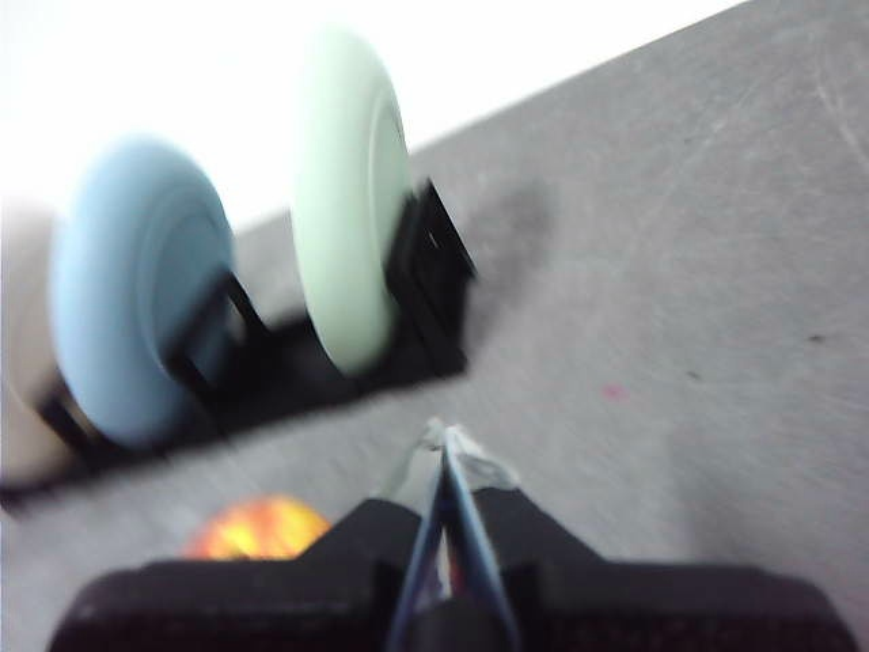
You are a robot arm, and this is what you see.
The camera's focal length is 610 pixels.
1. Determine the length of the light blue plate seen at (143, 243). Reply in plain English.
I'd say 17.8 centimetres.
